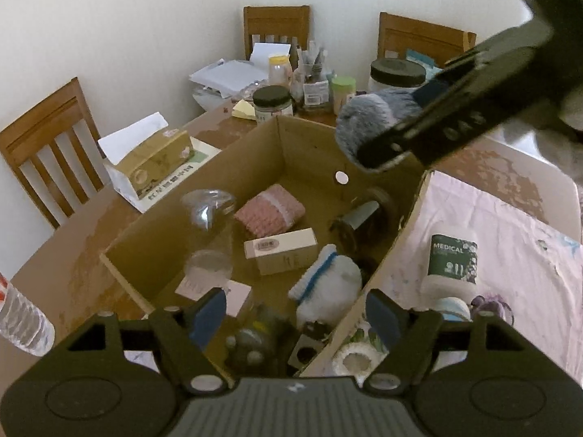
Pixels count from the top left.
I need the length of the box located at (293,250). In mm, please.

About 74 mm

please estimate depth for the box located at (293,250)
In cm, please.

About 33 cm

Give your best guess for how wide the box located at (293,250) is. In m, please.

About 0.04 m

